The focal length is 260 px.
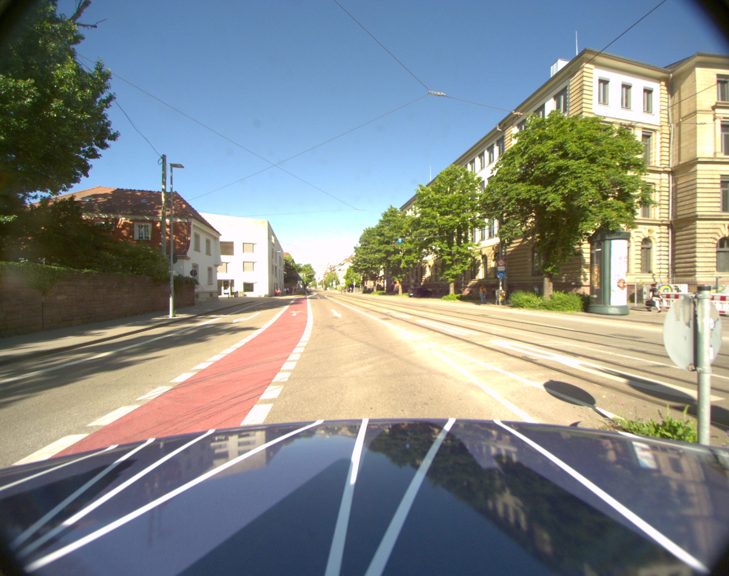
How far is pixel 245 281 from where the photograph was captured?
4476 centimetres

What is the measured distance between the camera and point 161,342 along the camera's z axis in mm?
8951

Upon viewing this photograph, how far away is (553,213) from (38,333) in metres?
24.9

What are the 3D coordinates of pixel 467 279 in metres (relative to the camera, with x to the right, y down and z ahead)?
(13.85, -1.52, 34.96)

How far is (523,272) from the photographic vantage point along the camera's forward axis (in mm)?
25524

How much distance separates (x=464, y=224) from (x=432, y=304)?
862cm

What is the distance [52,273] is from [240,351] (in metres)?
9.26

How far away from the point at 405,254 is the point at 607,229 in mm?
28775

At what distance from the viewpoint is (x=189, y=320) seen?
1475cm

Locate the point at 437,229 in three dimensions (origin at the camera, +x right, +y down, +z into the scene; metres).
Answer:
(7.21, -6.12, 25.71)

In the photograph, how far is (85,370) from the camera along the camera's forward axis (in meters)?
5.89

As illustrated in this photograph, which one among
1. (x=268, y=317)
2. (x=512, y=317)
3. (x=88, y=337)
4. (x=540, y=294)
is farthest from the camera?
(x=540, y=294)

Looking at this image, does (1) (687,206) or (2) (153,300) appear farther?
(1) (687,206)

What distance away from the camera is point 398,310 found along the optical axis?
59.0 ft

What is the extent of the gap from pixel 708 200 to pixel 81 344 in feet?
129

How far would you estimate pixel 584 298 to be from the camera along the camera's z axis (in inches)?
638

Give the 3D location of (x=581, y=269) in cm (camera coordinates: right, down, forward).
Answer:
(1695, -171, 2013)

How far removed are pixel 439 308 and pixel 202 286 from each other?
23.6 metres

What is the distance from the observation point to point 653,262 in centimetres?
2203

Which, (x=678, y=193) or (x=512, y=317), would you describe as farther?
(x=678, y=193)

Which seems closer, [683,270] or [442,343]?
[442,343]

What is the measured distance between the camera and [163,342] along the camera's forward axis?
28.8 feet

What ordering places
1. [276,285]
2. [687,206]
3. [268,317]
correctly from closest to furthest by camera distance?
[268,317]
[687,206]
[276,285]
